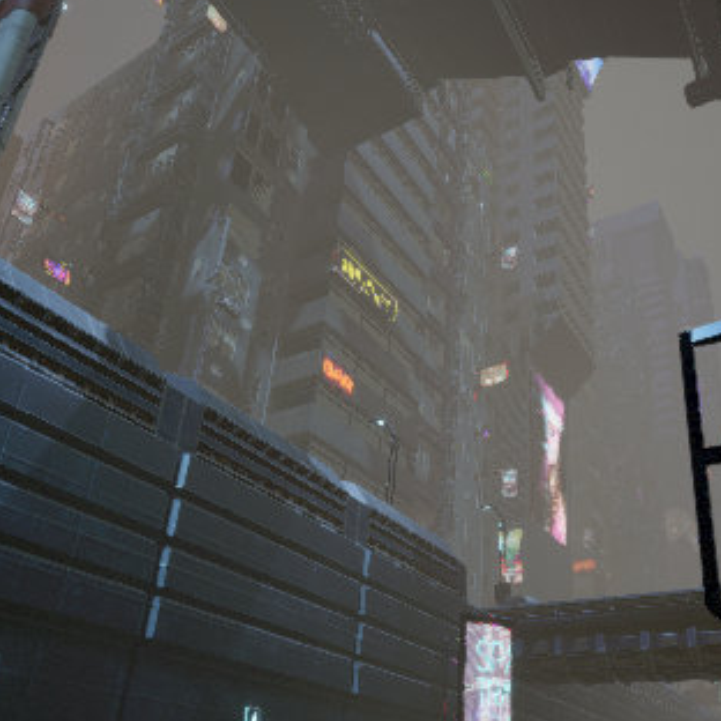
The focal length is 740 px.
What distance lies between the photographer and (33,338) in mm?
12900

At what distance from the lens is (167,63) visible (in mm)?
44348

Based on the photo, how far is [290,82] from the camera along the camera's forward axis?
39.4 m

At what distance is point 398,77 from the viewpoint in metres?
38.5

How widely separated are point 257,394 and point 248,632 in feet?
73.0

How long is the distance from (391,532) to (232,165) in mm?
22107

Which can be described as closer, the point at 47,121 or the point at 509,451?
the point at 47,121

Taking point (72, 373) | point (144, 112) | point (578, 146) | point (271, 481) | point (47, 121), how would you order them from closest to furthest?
point (72, 373) < point (271, 481) < point (144, 112) < point (47, 121) < point (578, 146)

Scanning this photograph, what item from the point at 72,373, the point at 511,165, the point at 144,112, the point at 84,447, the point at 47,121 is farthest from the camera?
the point at 511,165

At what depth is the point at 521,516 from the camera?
182 feet

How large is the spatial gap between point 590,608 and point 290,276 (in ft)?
79.6

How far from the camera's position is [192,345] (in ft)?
102

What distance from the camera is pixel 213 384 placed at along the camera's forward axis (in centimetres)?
3144

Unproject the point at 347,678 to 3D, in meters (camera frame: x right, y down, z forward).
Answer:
(-0.29, 7.34, 16.16)

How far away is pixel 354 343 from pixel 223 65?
15238mm

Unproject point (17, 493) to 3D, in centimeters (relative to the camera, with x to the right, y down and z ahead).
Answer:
(-510, 206, 1133)

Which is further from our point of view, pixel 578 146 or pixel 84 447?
pixel 578 146

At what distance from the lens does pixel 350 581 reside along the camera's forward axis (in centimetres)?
1721

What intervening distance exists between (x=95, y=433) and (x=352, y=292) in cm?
2738

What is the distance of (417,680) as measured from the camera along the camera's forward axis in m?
18.5

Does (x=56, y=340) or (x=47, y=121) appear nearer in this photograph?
(x=56, y=340)

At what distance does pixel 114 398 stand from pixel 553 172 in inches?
2586

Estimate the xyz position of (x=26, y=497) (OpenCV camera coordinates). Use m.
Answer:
(-5.01, 2.15, 11.42)
